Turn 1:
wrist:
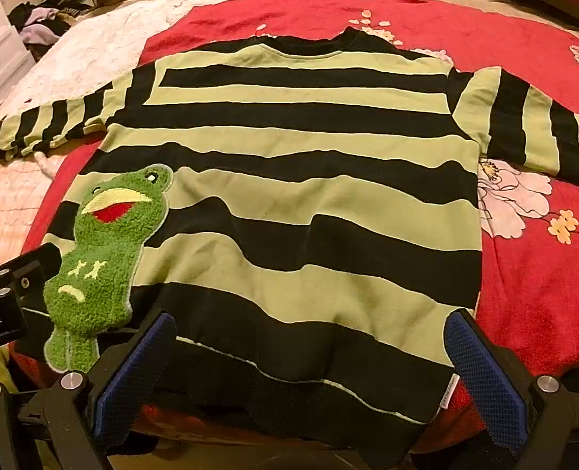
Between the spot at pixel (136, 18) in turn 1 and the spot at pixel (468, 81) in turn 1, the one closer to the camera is the spot at pixel (468, 81) in turn 1.
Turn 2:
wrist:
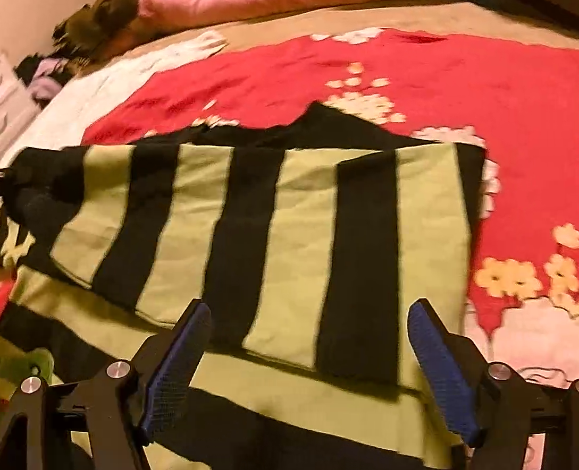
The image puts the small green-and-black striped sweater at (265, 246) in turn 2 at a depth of 22.1 cm.
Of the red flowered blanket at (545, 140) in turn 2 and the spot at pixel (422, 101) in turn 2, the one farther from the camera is the spot at pixel (422, 101) in turn 2.
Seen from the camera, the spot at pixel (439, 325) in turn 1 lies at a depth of 19.9 cm.
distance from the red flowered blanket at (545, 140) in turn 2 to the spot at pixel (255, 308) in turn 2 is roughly 28.1 cm
